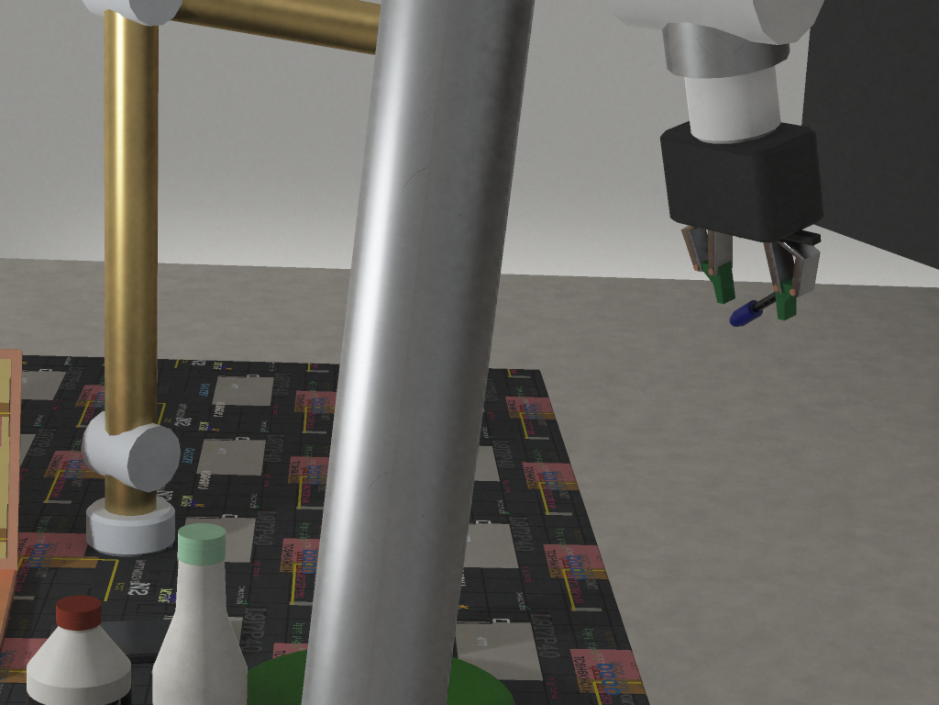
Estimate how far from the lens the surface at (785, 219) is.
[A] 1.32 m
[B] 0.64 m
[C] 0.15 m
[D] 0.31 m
A
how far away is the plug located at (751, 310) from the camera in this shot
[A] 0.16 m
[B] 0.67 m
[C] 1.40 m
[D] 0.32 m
C
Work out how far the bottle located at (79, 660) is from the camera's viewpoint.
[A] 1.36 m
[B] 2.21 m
A
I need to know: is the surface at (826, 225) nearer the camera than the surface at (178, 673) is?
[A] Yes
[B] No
B
